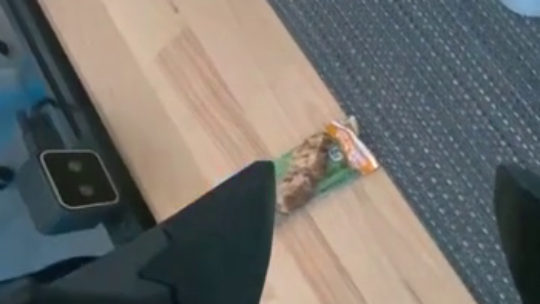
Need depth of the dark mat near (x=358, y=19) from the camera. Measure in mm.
296 millimetres
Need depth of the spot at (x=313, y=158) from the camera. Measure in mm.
294 millimetres
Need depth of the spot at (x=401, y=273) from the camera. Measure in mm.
281 millimetres
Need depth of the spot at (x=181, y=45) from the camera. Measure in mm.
354 millimetres
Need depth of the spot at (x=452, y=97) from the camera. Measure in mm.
270 millimetres
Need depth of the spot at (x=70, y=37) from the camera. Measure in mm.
400 millimetres
